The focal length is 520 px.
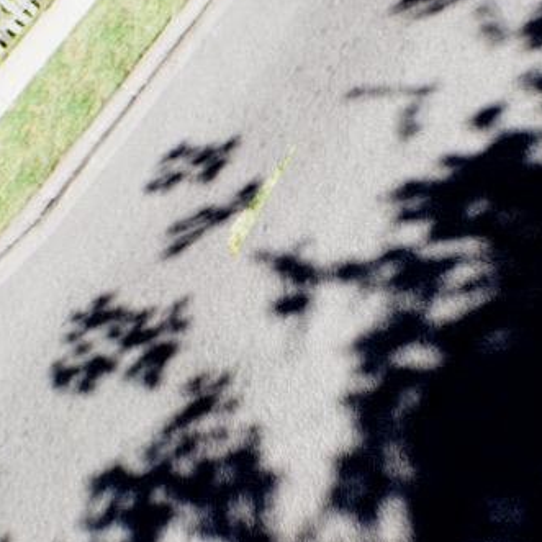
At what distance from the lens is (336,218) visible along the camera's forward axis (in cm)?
352

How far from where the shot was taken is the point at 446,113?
3.38 metres

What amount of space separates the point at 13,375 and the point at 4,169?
2.69 m

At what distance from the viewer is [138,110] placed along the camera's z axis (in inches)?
216

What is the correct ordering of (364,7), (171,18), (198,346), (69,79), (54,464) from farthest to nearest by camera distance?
(69,79)
(171,18)
(364,7)
(54,464)
(198,346)

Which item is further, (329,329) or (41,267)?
(41,267)

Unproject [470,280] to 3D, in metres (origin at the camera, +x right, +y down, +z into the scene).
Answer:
(1.12, 0.05, 2.82)

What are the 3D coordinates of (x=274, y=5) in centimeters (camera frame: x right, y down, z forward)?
(6, -255, 500)

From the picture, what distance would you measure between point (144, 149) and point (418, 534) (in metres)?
4.05

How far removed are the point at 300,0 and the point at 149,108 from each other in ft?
5.94

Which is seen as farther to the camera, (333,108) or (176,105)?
(176,105)

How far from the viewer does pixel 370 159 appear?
3570mm

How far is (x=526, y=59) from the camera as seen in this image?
321 centimetres

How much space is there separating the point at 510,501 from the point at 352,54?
335 cm

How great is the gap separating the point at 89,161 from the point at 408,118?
3.45m

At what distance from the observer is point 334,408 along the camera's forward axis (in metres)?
2.96

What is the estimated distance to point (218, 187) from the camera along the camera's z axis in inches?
170

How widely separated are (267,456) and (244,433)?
222 mm

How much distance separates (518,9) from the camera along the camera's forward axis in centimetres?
341

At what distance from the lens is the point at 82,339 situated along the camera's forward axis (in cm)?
438

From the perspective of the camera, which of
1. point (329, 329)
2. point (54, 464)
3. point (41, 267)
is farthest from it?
point (41, 267)

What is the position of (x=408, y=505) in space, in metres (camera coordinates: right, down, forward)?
(0.69, 1.15, 2.54)

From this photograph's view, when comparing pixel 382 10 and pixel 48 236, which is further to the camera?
pixel 48 236
